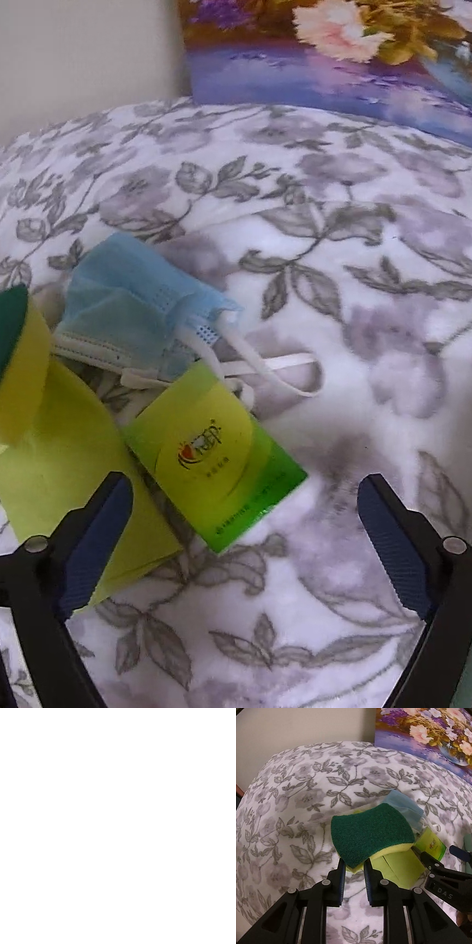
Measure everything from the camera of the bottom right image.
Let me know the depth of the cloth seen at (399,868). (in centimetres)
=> 17.1 centimetres
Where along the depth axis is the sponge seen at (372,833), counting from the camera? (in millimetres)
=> 124 millimetres
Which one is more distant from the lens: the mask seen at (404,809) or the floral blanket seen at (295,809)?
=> The floral blanket
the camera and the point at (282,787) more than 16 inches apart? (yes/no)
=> No
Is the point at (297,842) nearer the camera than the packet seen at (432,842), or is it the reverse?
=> The packet seen at (432,842)
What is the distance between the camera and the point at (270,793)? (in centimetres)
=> 25.8 centimetres
